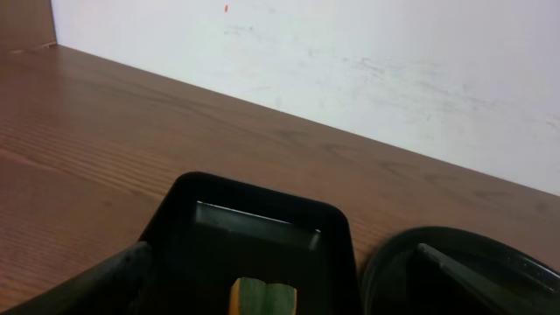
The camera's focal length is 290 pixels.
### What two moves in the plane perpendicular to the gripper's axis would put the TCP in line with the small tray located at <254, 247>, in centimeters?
2.9 centimeters to the left; 14.3 centimeters down

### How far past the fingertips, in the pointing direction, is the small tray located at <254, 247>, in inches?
6.1 inches

